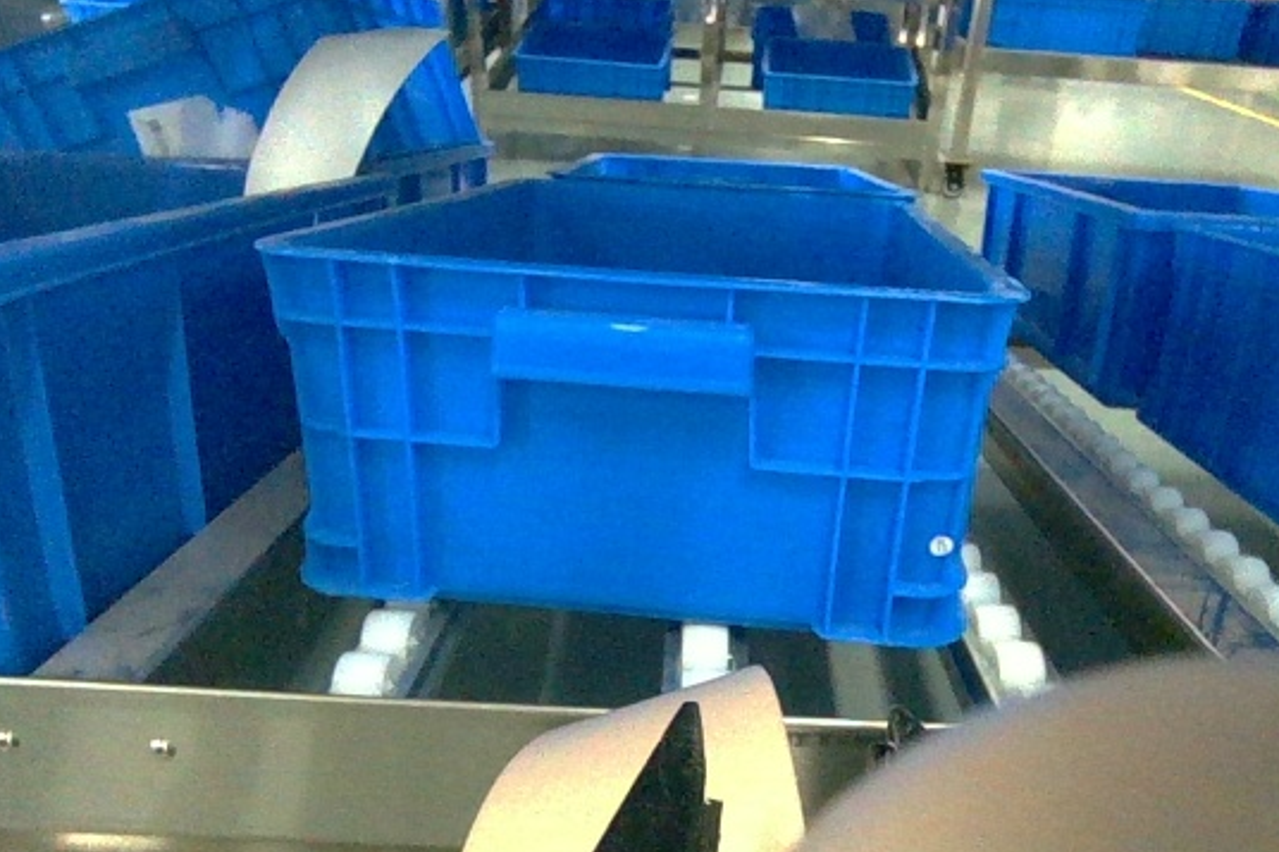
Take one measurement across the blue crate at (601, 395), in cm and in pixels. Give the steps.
True span: about 28.7 cm
Opposite edges: (298, 368), (980, 429)
Apparent span = sqrt((980 - 298)^2 + (429 - 368)^2) = 685 px
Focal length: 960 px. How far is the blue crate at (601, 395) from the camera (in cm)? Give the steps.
Depth = focal length * true span / apparent span = 960 * 28.7 / 685 = 40.2 cm
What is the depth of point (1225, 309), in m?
0.68
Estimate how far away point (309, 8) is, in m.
0.74
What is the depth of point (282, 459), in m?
0.54
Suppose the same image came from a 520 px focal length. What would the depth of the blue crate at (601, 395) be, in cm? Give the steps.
Depth = focal length * true span / apparent span = 520 * 28.7 / 685 = 21.8 cm
